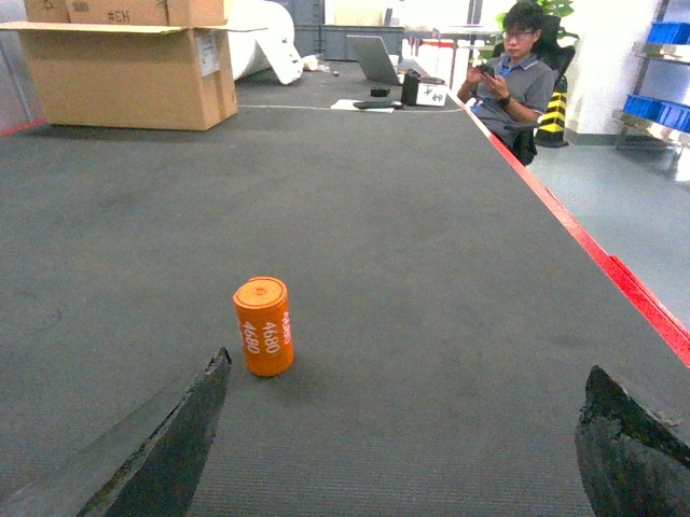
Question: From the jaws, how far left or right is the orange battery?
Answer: left: 0.087 metres

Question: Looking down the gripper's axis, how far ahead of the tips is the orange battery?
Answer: 0.216 metres

